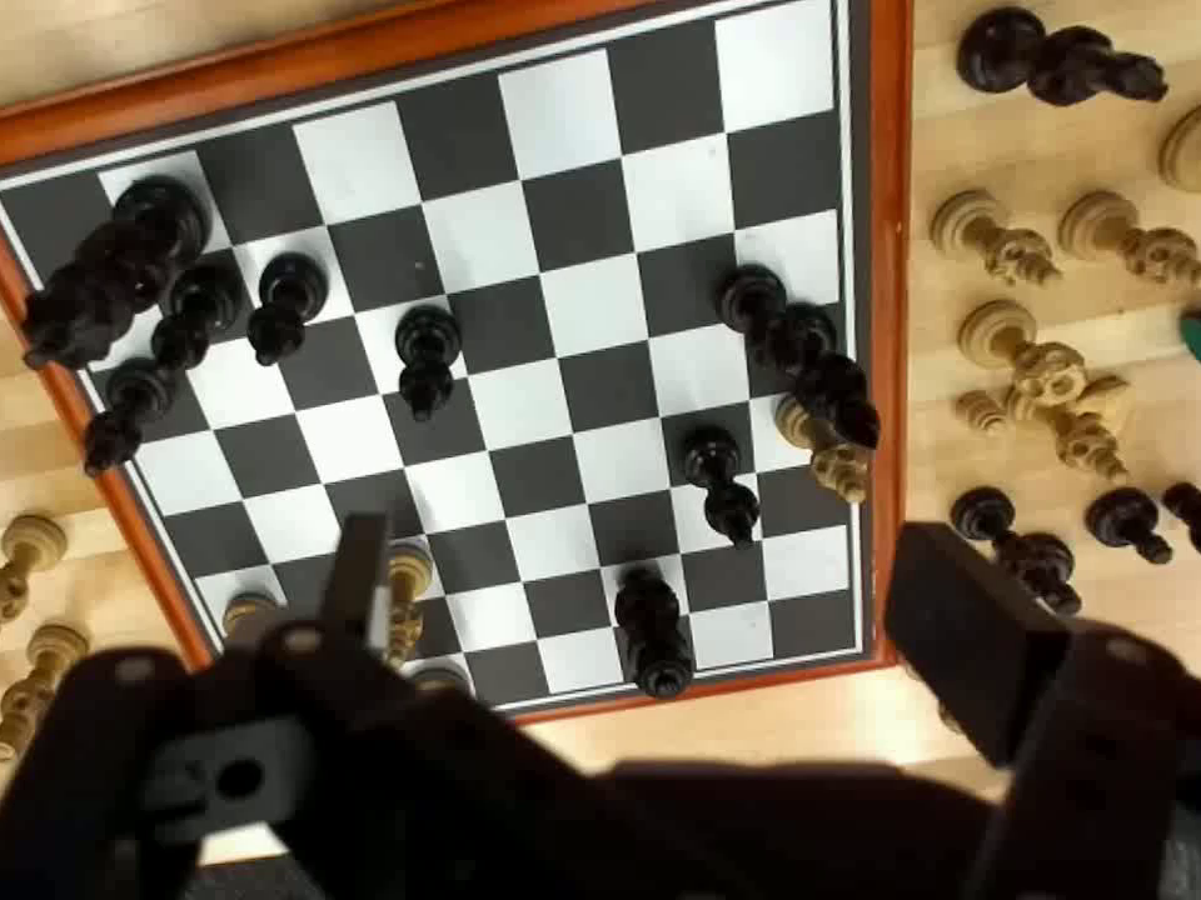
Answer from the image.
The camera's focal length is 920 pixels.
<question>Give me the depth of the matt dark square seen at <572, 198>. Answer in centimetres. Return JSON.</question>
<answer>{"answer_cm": 36.0}</answer>
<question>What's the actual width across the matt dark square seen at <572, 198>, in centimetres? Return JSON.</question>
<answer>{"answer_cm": 3.8}</answer>
